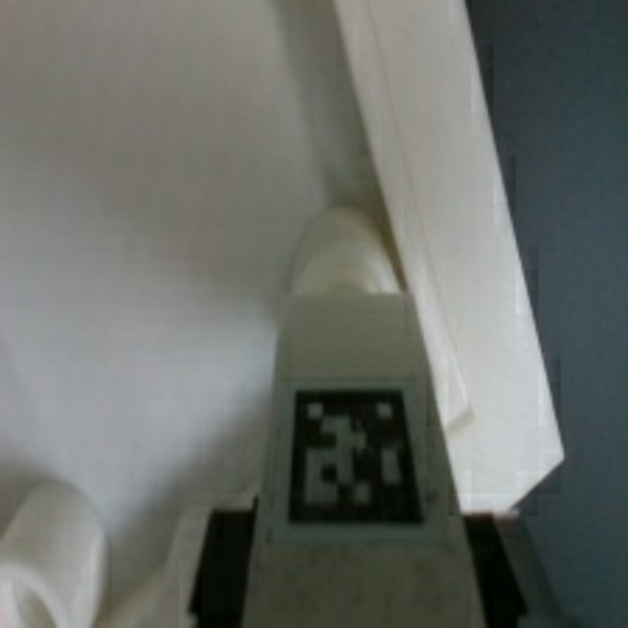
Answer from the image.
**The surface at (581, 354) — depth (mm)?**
Maybe 153 millimeters.

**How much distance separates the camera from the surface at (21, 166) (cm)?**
Close to 13.7 centimeters.

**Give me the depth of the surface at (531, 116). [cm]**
13.9 centimeters from the camera.

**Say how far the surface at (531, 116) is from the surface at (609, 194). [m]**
Around 0.031 meters.

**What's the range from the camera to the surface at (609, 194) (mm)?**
143 millimeters, roughly.

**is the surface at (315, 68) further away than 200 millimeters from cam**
No

